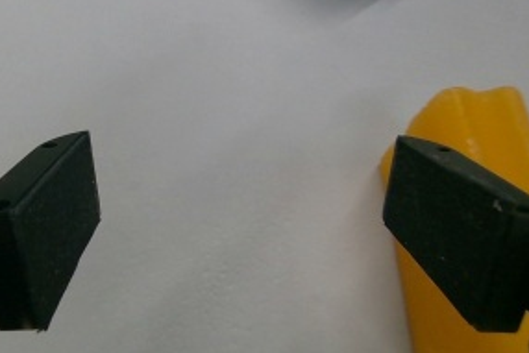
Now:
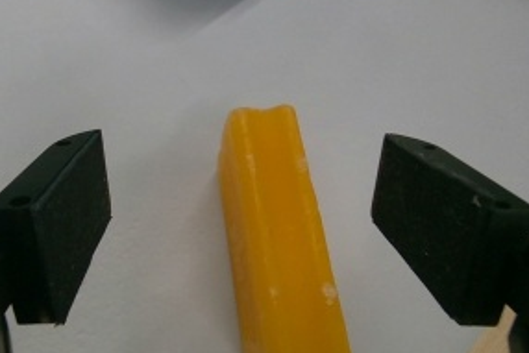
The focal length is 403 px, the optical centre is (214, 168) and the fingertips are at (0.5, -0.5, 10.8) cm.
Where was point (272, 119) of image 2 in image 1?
[493, 102]
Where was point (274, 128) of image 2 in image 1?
[496, 112]
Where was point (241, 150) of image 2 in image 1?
[457, 133]
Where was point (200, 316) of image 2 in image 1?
[365, 325]
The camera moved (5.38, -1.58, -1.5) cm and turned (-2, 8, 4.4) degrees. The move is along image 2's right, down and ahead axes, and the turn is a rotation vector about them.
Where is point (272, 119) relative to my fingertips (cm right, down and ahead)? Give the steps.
Same point in image 1: (493, 102)
Lens distortion: small
Corrected for the turn = (493, 102) rotated by (2, -8, -4.4) degrees = (412, 76)
Shift in x = 412 - 272 = 140 px
Pixels from centre = 412 - 214 = 198 px
Depth = (focal length * move right - pixels from centre * move ahead) / shift = (403 * 5.38 - 198 * (-1.5)) / 140 = (2168.14 - (-297)) / 140 = 2465.14 / 140 = 17.6 cm
Right of the camera = (x - centre x) * depth / focal length = (272 - 214) * 17.6 / 403 = 2.5 cm
Down from the camera = (y - centre y) * depth / focal length = (119 - 168) * 17.6 / 403 = -2.1 cm
Offset = (right, down, depth) - fingertips = (2.5, -2.1, 17.6) - (0.5, -0.5, 10.8) = (2.0, -1.6, 6.8) cm
Would the fingertips close on that exact spot? no
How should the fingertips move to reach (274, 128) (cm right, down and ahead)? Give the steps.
Same point in image 1: (496, 112)
Lens distortion: small
Corrected for the turn = (496, 112) rotated by (2, -8, -4.4) degrees = (416, 85)
Shift in x = 416 - 274 = 142 px
Pixels from centre = 416 - 214 = 202 px
Depth = (focal length * move right - pixels from centre * move ahead) / shift = (403 * 5.38 - 202 * (-1.5)) / 142 = (2168.14 - (-303)) / 142 = 2471.14 / 142 = 17.4 cm
Right of the camera = (x - centre x) * depth / focal length = (274 - 214) * 17.4 / 403 = 2.6 cm
Down from the camera = (y - centre y) * depth / focal length = (128 - 168) * 17.4 / 403 = -1.7 cm
Offset = (right, down, depth) - fingertips = (2.6, -1.7, 17.4) - (0.5, -0.5, 10.8) = (2.1, -1.2, 6.6) cm
Would the fingertips close on that exact spot? no
